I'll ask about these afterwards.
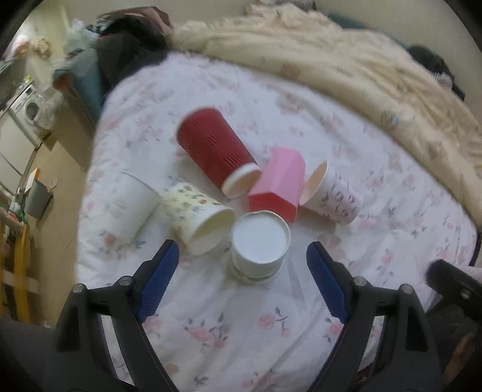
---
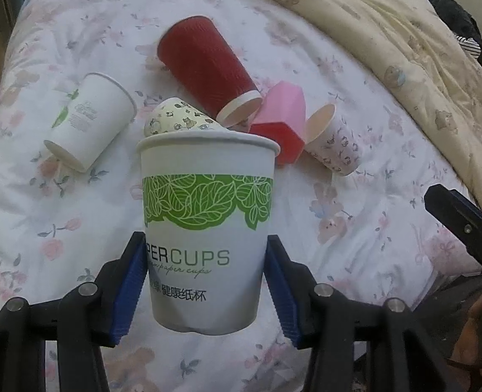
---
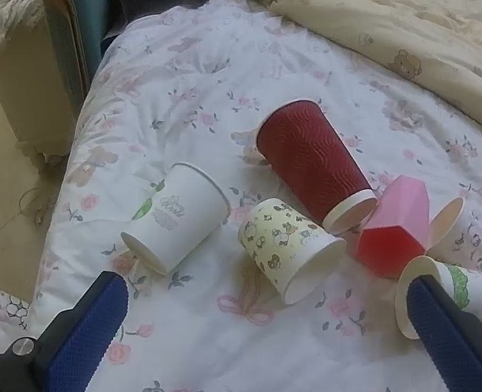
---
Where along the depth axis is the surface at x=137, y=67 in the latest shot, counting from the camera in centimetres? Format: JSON {"value_cm": 47.3}
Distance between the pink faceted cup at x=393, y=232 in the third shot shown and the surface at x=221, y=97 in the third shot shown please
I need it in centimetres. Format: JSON {"value_cm": 30.4}
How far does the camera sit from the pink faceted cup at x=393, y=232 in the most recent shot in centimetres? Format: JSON {"value_cm": 25.7}
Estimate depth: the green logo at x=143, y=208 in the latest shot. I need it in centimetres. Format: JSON {"value_cm": 26.5}
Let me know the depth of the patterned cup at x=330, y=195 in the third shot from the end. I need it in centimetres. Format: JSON {"value_cm": 20.5}
